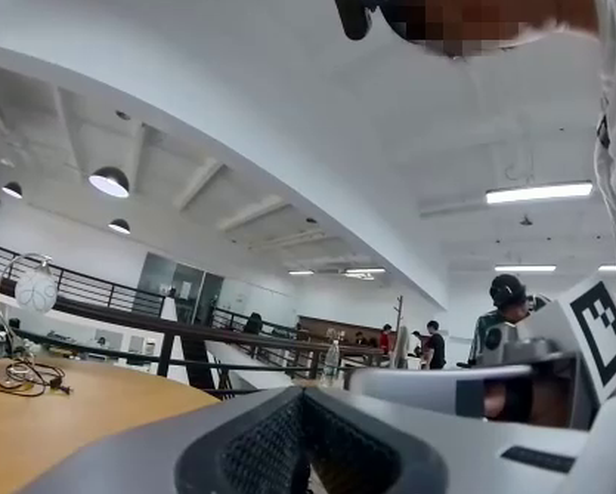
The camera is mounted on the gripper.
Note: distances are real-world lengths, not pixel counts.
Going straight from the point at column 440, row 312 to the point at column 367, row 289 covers 2.1 m.
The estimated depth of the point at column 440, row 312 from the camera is 5.0 m.
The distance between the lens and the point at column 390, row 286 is 5.9 m.
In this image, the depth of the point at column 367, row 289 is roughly 6.2 m.
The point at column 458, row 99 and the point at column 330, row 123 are 1.4 m apart.
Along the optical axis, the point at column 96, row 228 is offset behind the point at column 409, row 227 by 0.6 m.
